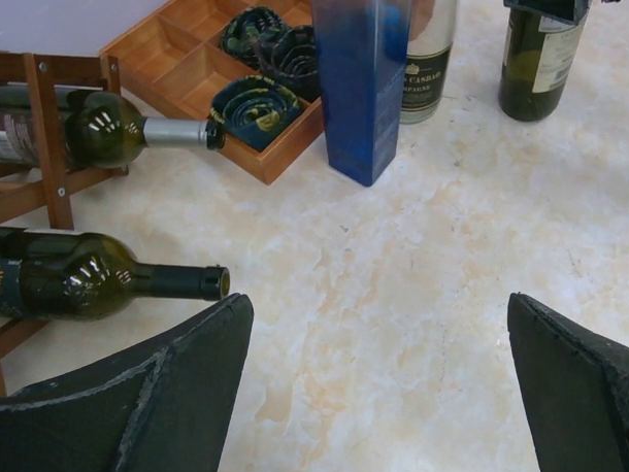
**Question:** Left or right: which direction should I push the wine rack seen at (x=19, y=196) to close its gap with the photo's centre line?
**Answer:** right

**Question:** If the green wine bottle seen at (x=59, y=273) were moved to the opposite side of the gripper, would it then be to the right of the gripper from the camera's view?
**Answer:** yes

